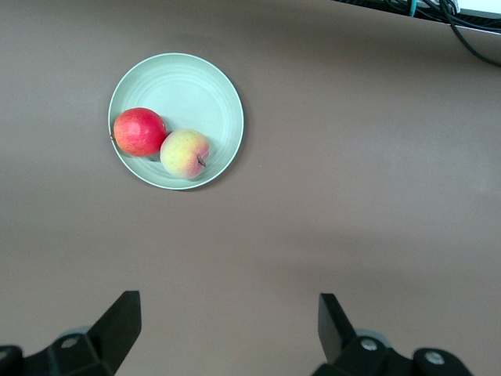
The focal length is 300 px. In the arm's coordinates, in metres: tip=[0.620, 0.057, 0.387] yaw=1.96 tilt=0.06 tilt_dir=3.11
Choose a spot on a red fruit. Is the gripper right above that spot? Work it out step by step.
Red fruit: at (139, 131)
Going straight down, the gripper lands at: (239, 210)
Offset right in the picture: about -0.149 m
Offset up in the picture: about 0.133 m
Picture right, in the arm's axes = (cos(yaw), sin(yaw)) = (cos(1.96), sin(1.96)) = (-0.379, 0.925)
Picture up, in the arm's axes = (-sin(yaw), cos(yaw)) = (-0.925, -0.379)
Move = offset right * picture right + offset up * picture up = -0.149 * (-0.379, 0.925) + 0.133 * (-0.925, -0.379) = (-0.067, -0.188) m
Goal = tip + move = (0.620, 0.057) + (-0.067, -0.188) = (0.553, -0.131) m
Distance to move = sqrt((-0.067)^2 + (-0.188)^2) = 0.200 m
Lined up (within 0.02 m)? 0.200 >= 0.02, so no
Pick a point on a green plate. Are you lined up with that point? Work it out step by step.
Green plate: at (182, 86)
Going straight down, the gripper lands at: (239, 210)
Offset right in the picture: about -0.095 m
Offset up in the picture: about 0.217 m
Picture right, in the arm's axes = (cos(yaw), sin(yaw)) = (cos(1.96), sin(1.96)) = (-0.379, 0.925)
Picture up, in the arm's axes = (-sin(yaw), cos(yaw)) = (-0.925, -0.379)
Move = offset right * picture right + offset up * picture up = -0.095 * (-0.379, 0.925) + 0.217 * (-0.925, -0.379) = (-0.165, -0.170) m
Goal = tip + move = (0.620, 0.057) + (-0.165, -0.170) = (0.455, -0.113) m
Distance to move = sqrt((-0.165)^2 + (-0.170)^2) = 0.237 m
Lined up (within 0.02 m)? 0.237 >= 0.02, so no
